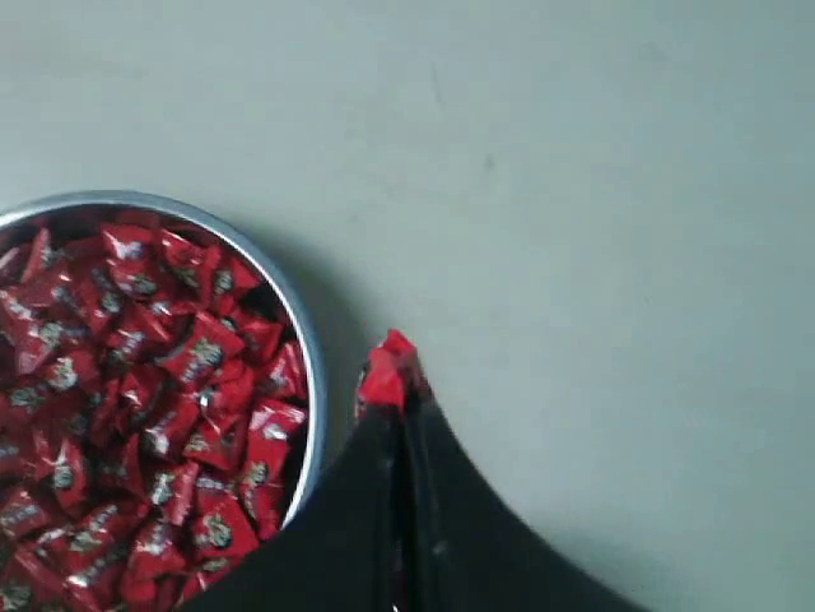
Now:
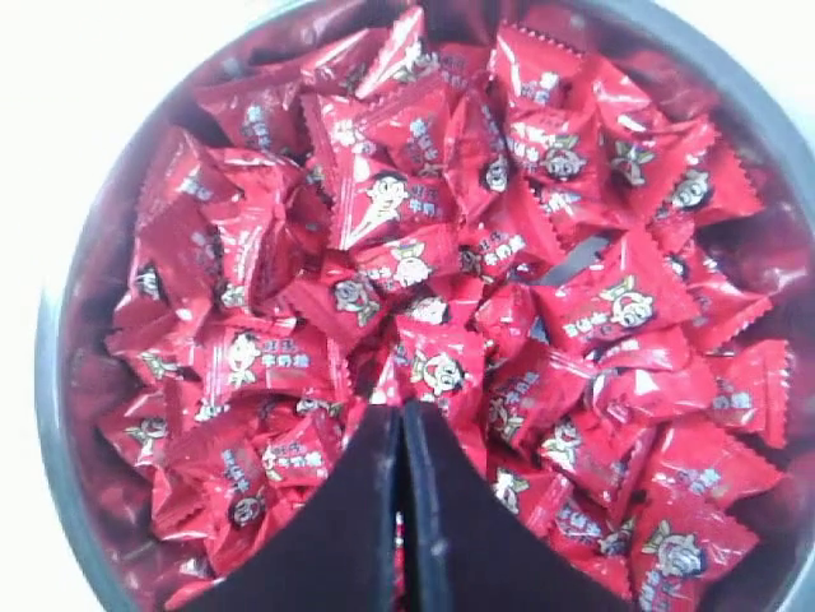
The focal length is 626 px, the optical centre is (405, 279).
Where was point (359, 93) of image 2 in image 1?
[25, 279]
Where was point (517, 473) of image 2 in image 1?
[170, 469]
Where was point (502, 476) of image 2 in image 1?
[162, 474]
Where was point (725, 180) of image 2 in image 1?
[234, 272]
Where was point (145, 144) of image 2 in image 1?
out of view
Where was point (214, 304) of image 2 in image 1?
out of view
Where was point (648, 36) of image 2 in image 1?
[167, 213]
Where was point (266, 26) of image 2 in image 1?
out of view
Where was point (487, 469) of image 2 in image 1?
[152, 473]
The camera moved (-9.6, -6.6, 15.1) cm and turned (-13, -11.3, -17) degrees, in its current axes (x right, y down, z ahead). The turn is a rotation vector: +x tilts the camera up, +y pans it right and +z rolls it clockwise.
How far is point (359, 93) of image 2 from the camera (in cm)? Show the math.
In image 1: (25, 279)
Lens distortion: small
Without the rotation = (25, 279) rotated by (13, 11.3, 17) degrees = (200, 53)
Parallax in x = 200 - 359 = -159 px
Pixels from centre = 200 - 405 = -205 px
Depth = (focal length * move right - pixels from centre * move ahead) / parallax = (626 * (-9.6) - (-205) * 15.1) / (-159) = (-6009.6 - (-3095.5)) / (-159) = -2914.1 / (-159) = 18.3 cm
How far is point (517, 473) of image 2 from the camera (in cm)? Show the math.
In image 1: (170, 469)
Lens distortion: small
Without the rotation = (170, 469) rotated by (13, 11.3, 17) degrees = (286, 265)
Parallax in x = 286 - 517 = -231 px
Pixels from centre = 286 - 405 = -119 px
Depth = (focal length * move right - pixels from centre * move ahead) / parallax = (626 * (-9.6) - (-119) * 15.1) / (-231) = (-6009.6 - (-1796.9)) / (-231) = -4212.7 / (-231) = 18.2 cm
